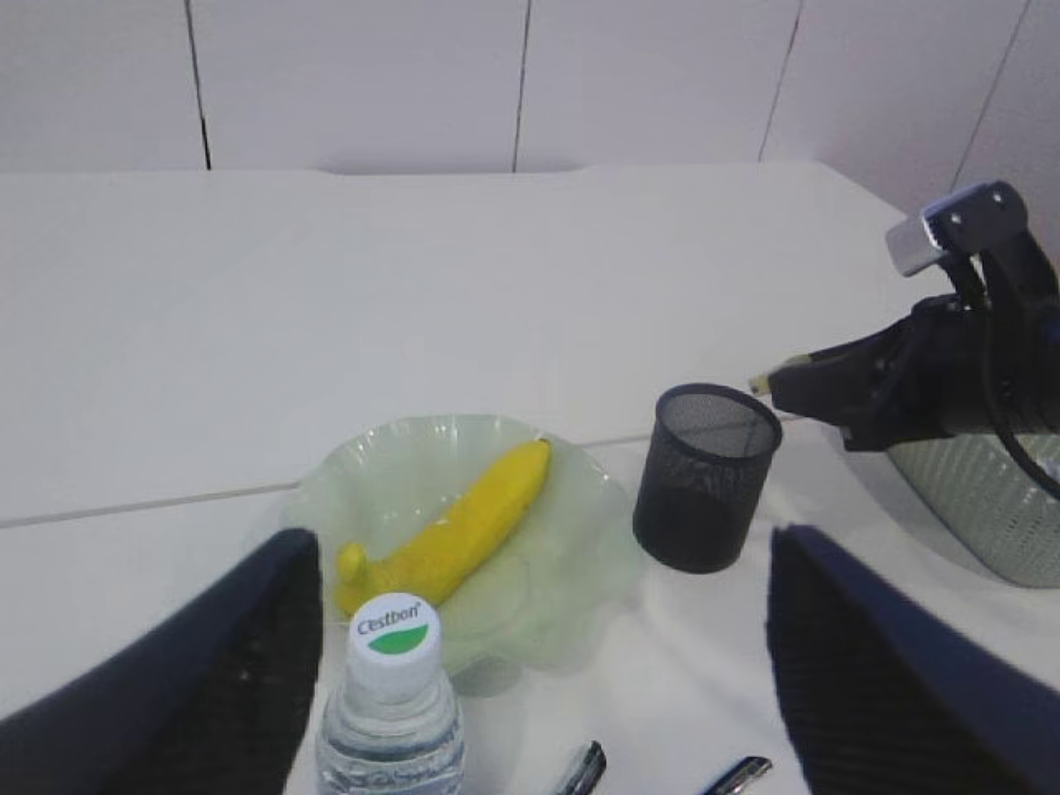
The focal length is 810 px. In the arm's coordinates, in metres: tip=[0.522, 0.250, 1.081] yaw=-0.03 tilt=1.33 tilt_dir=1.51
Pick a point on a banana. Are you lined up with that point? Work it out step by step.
Banana: at (439, 558)
Spot straight below the gripper: below the image
Offset right in the image ≈ -0.020 m
Offset up in the image ≈ 0.263 m
Image right, in the arm's axes = (cos(yaw), sin(yaw)) = (cos(-0.03), sin(-0.03)) = (1.000, -0.030)
Image up, in the arm's axes = (-sin(yaw), cos(yaw)) = (0.030, 1.000)
Move = offset right · image right + offset up · image up = -0.020 · (1.000, -0.030) + 0.263 · (0.030, 1.000) = (-0.012, 0.264) m
Goal = tip + move = (0.522, 0.250) + (-0.012, 0.264) = (0.510, 0.514) m
Distance to move = √((-0.012)² + 0.264²) = 0.264 m
Lined up (within 0.02 m)? 0.264 ≥ 0.02, so no
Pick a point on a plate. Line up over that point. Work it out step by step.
Plate: at (572, 558)
Spot straight below the gripper: below the image
Offset right in the image ≈ 0.067 m
Offset up in the image ≈ 0.291 m
Image right, in the arm's axes = (cos(yaw), sin(yaw)) = (cos(-0.03), sin(-0.03)) = (1.000, -0.030)
Image up, in the arm's axes = (-sin(yaw), cos(yaw)) = (0.030, 1.000)
Move = offset right · image right + offset up · image up = 0.067 · (1.000, -0.030) + 0.291 · (0.030, 1.000) = (0.076, 0.289) m
Goal = tip + move = (0.522, 0.250) + (0.076, 0.289) = (0.598, 0.539) m
Distance to move = √(0.076² + 0.289²) = 0.299 m
Already lined up (within 0.02 m)? 0.299 ≥ 0.02, so no
